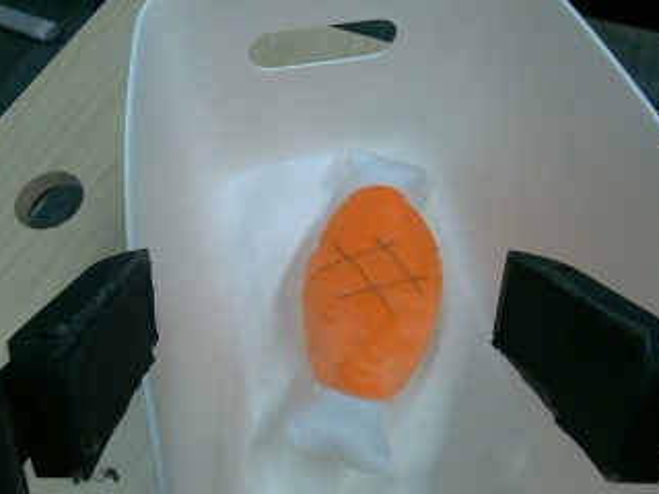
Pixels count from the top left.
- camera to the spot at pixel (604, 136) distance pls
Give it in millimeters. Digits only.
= 212
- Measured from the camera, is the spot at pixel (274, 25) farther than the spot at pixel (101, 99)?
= No
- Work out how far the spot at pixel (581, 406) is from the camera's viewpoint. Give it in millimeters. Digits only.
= 81
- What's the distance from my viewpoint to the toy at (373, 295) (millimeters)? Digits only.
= 236
